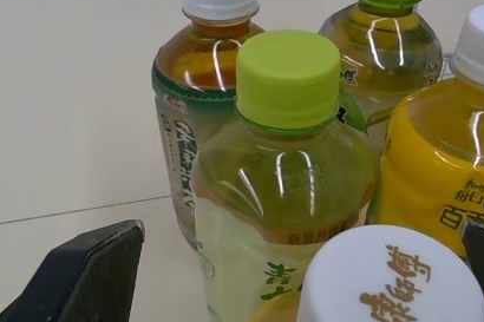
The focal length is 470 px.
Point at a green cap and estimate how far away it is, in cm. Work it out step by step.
Location: (288, 69)
Edges: (236, 80), (338, 80)
Span in the image = 338 − 236 = 102 px
Physical span ≈ 2.8 cm
Distance from the camera = focal length × physical span ÷ span in the image = 470 × 2.8 ÷ 102 = 12.9 cm
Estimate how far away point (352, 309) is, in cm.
7.4
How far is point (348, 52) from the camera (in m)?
0.21
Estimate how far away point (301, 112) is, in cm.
12.9
